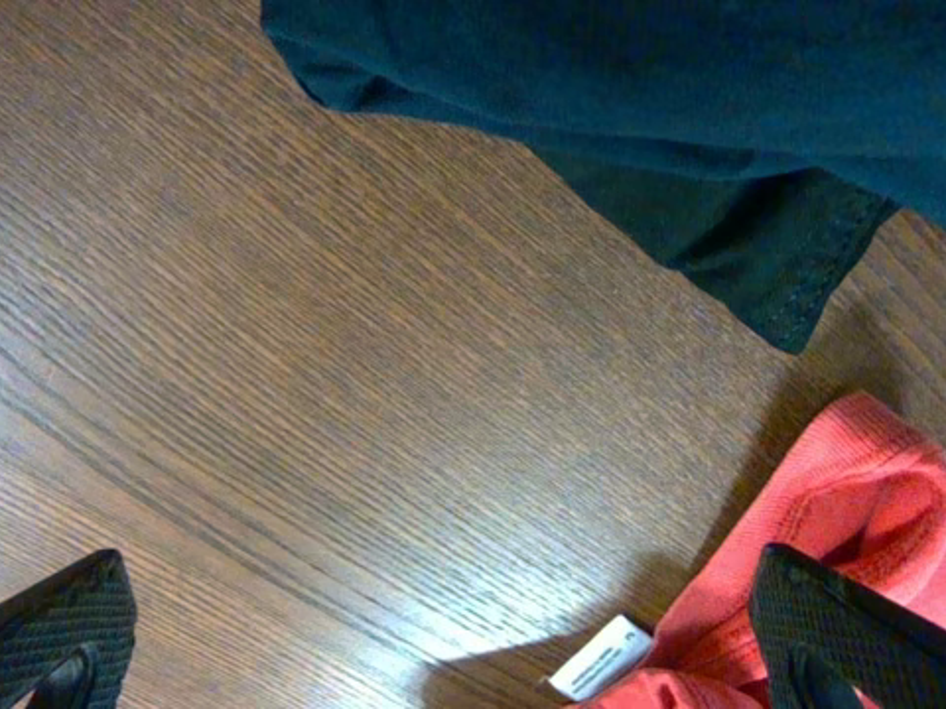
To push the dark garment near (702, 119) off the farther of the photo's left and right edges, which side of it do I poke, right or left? Right.
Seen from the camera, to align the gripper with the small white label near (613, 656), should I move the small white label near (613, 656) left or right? Left.
